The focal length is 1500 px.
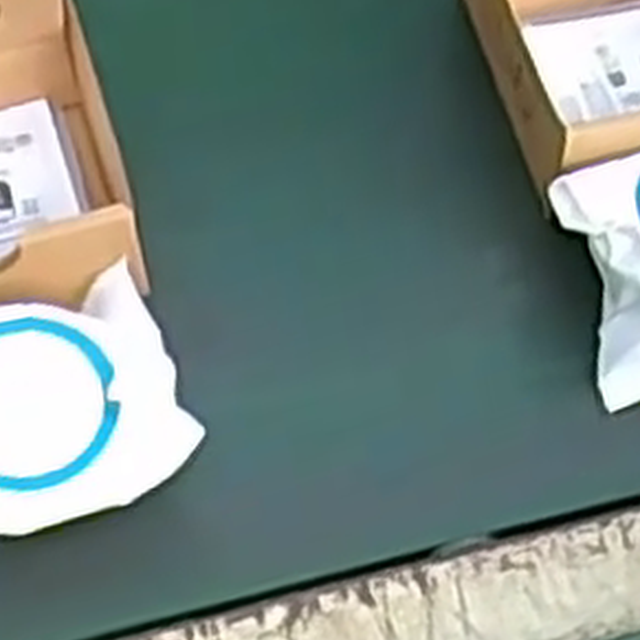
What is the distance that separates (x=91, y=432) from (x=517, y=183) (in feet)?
0.606

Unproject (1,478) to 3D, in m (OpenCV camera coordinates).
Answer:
(-0.092, 0.046, 0.441)

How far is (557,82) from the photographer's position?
1.795 feet

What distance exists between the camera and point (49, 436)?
44.5 cm

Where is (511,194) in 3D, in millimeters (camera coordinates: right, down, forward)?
(69, -45, 535)

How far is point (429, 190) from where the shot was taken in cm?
54.5

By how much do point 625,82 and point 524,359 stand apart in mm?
118

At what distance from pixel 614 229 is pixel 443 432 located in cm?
9.0

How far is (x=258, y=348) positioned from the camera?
52.8cm

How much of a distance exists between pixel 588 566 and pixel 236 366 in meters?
0.144

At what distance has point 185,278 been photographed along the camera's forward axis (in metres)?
0.544

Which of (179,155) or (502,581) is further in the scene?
(179,155)

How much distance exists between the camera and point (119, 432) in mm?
449

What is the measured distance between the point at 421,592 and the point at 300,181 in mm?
174

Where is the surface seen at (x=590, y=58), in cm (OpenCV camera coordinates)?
(10.1, -9.8, 55.6)

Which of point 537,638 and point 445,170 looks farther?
point 445,170

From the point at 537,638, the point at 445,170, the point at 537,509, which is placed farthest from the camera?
the point at 445,170

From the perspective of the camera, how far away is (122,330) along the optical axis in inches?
18.61

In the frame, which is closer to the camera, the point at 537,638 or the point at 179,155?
the point at 537,638

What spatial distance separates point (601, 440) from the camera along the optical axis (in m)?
0.494

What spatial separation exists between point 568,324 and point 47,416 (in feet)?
0.582

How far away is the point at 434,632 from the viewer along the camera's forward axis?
17.58 inches

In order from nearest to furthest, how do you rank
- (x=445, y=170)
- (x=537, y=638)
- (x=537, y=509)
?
1. (x=537, y=638)
2. (x=537, y=509)
3. (x=445, y=170)
